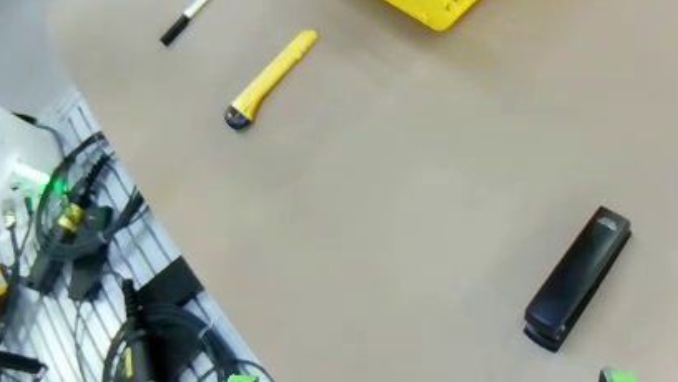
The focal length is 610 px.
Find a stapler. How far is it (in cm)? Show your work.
Position in the image: (575, 278)
Edges: (557, 265), (595, 290)
Size in pixels = √((595 − 557)² + (290 − 265)²) = 45 px
Actual size ≈ 3.4 cm
Distance from the camera = focal length × actual size / size in pixels = 610 × 3.4 / 45 = 46.1 cm
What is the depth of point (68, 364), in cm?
70.9
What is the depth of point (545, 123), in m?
0.55
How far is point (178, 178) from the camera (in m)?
0.74
